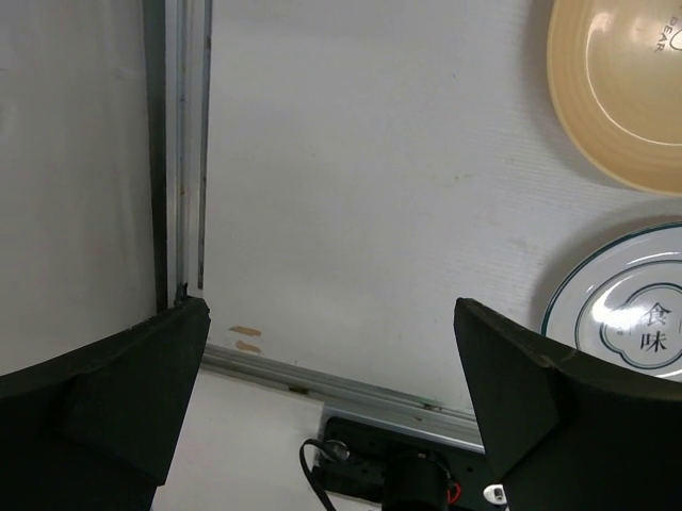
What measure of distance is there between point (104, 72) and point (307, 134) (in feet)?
0.545

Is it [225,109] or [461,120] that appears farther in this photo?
[225,109]

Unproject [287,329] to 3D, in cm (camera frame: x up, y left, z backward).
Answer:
(-6.4, 5.4, -39.3)

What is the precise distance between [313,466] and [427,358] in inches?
7.43

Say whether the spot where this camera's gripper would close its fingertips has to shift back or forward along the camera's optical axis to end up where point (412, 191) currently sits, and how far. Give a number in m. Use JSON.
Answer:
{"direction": "forward", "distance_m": 0.173}

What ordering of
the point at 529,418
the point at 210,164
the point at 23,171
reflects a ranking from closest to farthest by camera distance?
1. the point at 529,418
2. the point at 23,171
3. the point at 210,164

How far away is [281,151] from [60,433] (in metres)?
0.281

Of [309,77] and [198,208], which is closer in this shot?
[309,77]

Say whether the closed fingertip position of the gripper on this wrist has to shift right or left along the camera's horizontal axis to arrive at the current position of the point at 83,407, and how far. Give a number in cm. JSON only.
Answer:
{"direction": "left", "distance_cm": 4.5}

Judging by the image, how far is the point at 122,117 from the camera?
35.1cm

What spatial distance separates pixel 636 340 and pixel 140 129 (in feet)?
1.517

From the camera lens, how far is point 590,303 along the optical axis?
33.1 cm

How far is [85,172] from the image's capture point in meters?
0.325

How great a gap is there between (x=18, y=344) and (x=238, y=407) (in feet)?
0.687

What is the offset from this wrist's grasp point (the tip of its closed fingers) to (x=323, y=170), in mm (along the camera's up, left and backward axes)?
(88, 10, -179)

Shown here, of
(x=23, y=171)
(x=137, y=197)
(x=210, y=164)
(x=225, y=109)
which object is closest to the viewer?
(x=23, y=171)

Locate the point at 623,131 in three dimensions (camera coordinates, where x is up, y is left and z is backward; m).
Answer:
(0.086, -0.186, -0.274)

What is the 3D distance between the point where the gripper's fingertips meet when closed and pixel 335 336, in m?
0.244

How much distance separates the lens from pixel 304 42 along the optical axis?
0.295m

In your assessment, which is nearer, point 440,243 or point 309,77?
point 309,77

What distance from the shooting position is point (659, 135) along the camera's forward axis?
0.273 meters

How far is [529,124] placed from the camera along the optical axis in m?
0.289

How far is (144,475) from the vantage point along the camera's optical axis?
0.104 m

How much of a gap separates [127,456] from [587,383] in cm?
9.9

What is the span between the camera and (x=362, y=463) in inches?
17.35

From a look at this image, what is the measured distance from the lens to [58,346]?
337 millimetres

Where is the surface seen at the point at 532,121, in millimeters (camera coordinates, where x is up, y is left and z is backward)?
(97, -131, -288)
